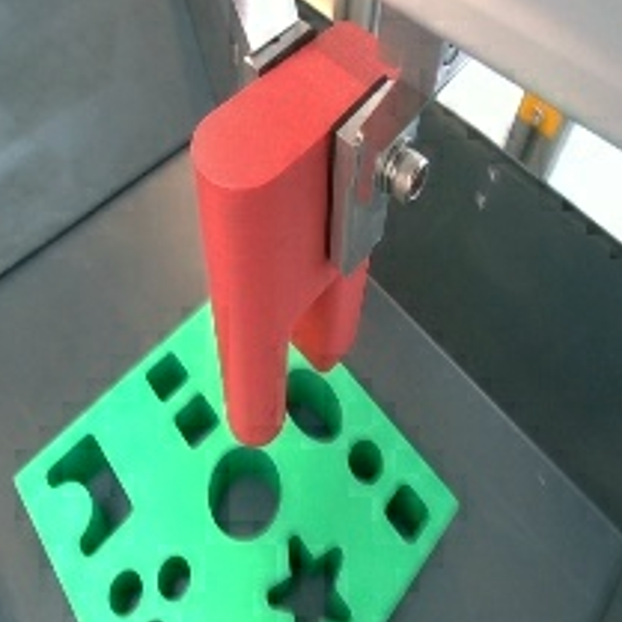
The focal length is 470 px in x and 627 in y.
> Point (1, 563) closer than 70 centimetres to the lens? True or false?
true
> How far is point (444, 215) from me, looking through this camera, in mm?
404 millimetres
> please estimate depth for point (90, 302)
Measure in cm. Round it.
45 centimetres
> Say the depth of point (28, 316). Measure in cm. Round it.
43 centimetres
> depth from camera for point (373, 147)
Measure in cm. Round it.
11 centimetres
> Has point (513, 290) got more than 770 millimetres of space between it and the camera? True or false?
false
